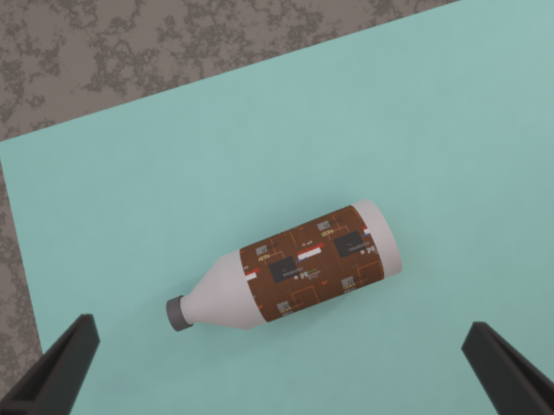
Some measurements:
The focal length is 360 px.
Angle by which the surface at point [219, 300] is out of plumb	61 degrees
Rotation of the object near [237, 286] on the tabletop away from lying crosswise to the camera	22 degrees
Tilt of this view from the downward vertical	4 degrees
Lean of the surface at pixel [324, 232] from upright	51 degrees
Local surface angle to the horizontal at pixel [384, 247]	9 degrees
